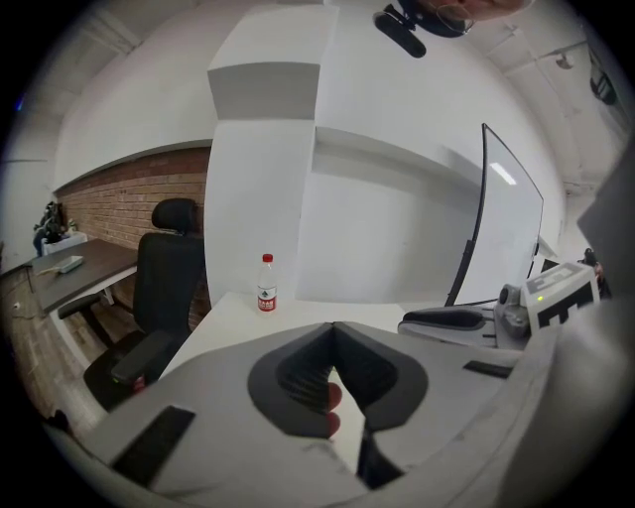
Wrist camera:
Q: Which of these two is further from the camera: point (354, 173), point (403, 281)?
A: Point (403, 281).
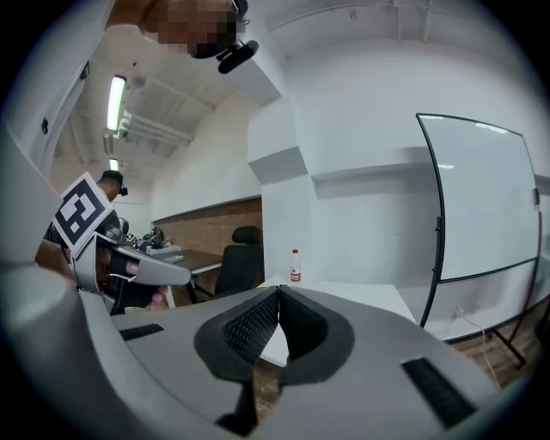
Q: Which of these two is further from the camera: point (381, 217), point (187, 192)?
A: Point (187, 192).
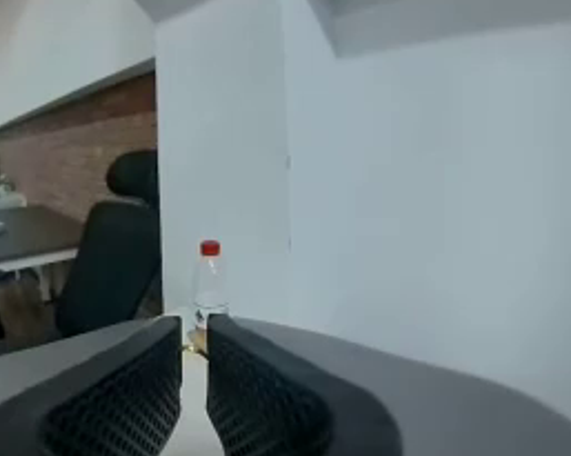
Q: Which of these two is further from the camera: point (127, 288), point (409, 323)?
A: Point (127, 288).
